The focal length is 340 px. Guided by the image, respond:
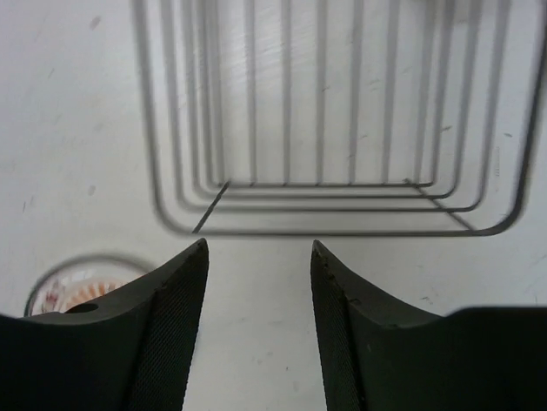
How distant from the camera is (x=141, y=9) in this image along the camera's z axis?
306 mm

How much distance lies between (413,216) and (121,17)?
0.34m

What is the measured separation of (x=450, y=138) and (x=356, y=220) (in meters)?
0.12

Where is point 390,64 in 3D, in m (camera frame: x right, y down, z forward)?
(0.107, -0.129, 0.313)

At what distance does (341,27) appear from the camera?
1.008ft

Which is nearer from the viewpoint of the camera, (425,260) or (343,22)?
(343,22)

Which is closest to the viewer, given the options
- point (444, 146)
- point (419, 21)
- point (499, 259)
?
point (419, 21)

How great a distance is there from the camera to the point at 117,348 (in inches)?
2.43

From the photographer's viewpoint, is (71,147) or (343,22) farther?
(71,147)

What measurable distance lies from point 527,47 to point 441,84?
0.266 feet

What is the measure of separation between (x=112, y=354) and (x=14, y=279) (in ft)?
1.32

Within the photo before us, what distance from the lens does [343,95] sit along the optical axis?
1.051ft

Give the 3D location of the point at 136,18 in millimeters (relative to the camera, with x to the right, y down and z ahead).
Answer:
(-125, -169, 308)

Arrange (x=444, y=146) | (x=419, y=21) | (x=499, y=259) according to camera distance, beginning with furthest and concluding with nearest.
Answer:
(x=499, y=259) > (x=444, y=146) > (x=419, y=21)

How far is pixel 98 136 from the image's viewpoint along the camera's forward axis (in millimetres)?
331

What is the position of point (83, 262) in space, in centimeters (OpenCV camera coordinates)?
(-20.3, 6.1, 36.1)

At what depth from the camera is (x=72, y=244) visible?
1.170ft

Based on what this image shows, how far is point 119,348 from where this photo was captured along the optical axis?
2.46 inches

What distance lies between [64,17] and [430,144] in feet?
1.18

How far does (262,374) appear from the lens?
38.9 centimetres

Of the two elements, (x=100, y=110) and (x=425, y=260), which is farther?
(x=425, y=260)

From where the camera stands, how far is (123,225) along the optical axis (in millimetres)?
351

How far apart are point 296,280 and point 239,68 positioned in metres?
0.22
